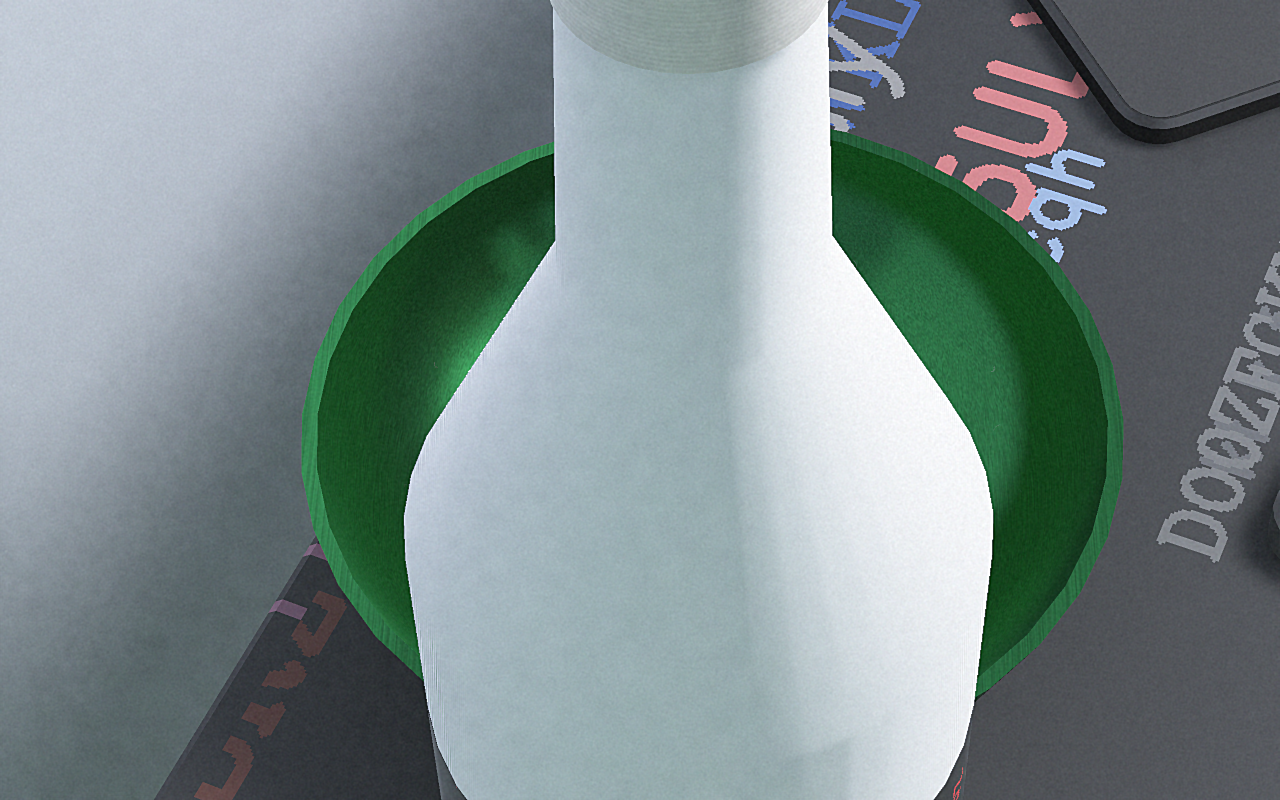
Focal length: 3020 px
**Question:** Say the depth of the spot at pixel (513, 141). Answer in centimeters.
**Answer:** 104.7 centimetres from the camera.

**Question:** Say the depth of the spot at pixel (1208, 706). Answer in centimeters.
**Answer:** 58.6 centimetres from the camera.

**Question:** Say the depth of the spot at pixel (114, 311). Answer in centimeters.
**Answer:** 79.7 centimetres from the camera.

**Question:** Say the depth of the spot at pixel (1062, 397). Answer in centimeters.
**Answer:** 59.5 centimetres from the camera.

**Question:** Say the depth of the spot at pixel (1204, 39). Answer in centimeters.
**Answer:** 68.3 centimetres from the camera.

